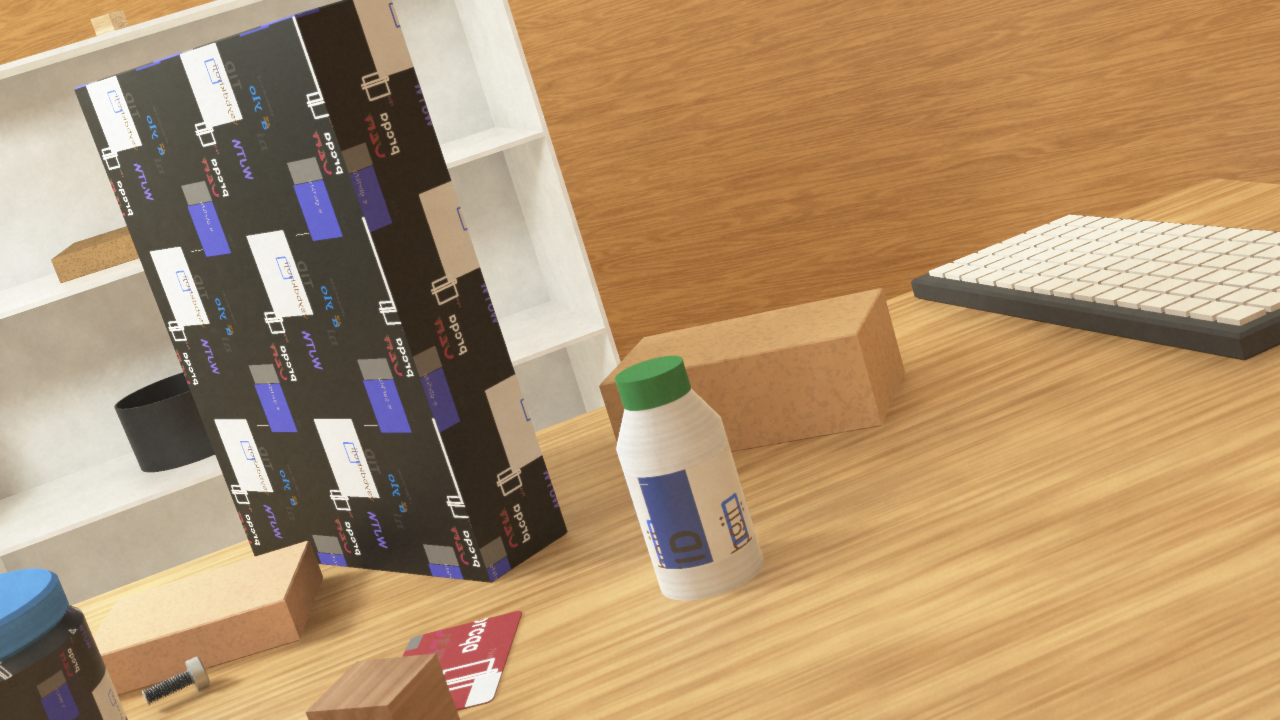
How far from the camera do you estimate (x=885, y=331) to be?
0.864m

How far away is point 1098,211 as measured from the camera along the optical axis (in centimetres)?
338.4

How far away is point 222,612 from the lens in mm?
773

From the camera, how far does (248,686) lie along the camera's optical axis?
0.734 meters

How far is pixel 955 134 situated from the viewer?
346.1 cm

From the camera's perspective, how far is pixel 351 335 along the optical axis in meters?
0.766

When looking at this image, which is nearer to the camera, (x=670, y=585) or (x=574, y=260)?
(x=670, y=585)

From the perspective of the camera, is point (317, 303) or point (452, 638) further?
point (317, 303)

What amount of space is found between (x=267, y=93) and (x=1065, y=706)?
1.467 ft

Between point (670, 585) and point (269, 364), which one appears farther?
point (269, 364)

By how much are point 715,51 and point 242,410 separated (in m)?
2.894

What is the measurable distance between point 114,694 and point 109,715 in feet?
0.043

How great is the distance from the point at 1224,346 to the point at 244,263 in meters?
0.483

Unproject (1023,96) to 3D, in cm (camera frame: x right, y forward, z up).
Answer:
(81.0, 336.7, 55.7)

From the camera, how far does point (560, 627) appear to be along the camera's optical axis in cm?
69.3

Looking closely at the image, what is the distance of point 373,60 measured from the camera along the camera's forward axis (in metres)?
0.728

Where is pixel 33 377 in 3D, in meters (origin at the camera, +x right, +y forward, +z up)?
(-0.871, 2.288, -0.025)
